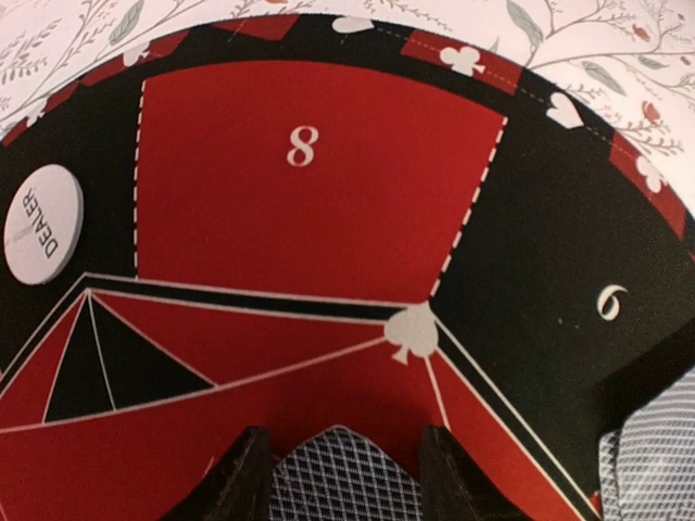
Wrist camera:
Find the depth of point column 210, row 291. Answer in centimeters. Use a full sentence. The distance between the lens and point column 210, row 291 is 10.4 cm.
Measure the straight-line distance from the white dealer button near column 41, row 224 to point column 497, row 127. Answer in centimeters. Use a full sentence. A straight line from the white dealer button near column 41, row 224 to point column 497, row 127 would be 16.9 cm long.
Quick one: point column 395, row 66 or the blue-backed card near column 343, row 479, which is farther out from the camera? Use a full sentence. Between point column 395, row 66 and the blue-backed card near column 343, row 479, the one that lies farther from the camera is point column 395, row 66.
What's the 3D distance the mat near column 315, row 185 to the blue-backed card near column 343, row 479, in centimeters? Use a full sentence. In the real scene, the mat near column 315, row 185 and the blue-backed card near column 343, row 479 are separated by 8.6 cm, point to point.
